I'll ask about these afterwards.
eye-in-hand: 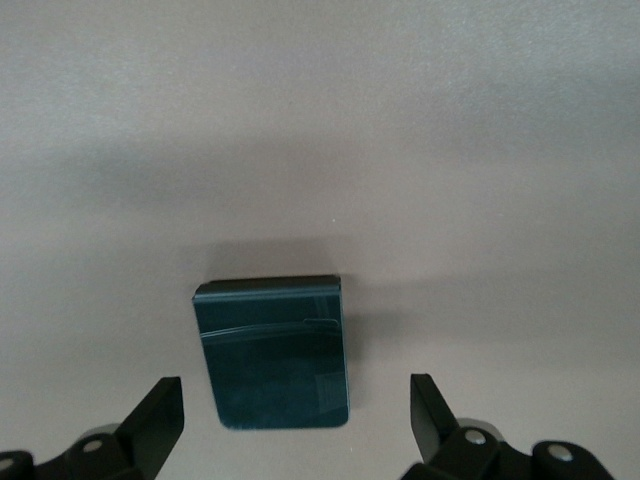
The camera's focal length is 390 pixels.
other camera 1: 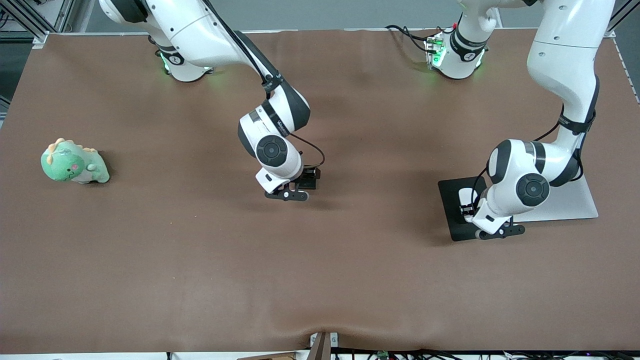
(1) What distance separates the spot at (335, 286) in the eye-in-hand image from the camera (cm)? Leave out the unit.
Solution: 17.9
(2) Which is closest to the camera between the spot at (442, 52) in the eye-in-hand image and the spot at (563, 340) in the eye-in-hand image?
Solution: spot at (442, 52) in the eye-in-hand image
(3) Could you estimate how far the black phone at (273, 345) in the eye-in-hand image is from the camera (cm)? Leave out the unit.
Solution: 18.5
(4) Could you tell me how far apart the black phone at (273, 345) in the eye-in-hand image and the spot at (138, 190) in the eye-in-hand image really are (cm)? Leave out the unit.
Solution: 9.8
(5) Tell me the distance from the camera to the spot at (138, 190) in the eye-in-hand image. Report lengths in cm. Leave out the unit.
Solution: 18.3
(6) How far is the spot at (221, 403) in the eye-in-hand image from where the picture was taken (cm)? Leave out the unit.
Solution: 19.7
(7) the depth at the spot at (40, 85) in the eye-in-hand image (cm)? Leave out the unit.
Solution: 16.9
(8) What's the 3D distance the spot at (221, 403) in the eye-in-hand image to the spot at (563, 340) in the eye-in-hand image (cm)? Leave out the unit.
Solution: 17.9
